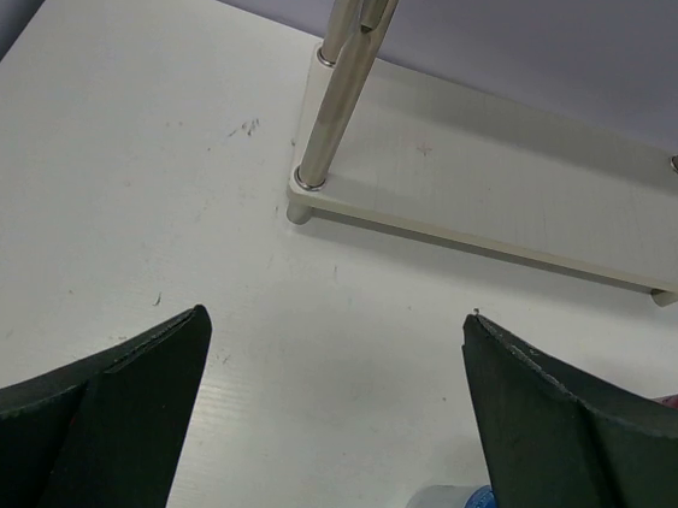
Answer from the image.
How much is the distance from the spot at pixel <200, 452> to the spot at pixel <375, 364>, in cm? 16.8 centimetres
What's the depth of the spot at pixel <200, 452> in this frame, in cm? 37.2 centimetres
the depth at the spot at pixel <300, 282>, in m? 0.456 metres
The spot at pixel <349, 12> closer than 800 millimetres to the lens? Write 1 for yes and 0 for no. 1
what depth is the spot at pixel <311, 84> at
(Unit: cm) 48.6 centimetres
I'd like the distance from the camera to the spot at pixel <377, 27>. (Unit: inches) 11.3 inches
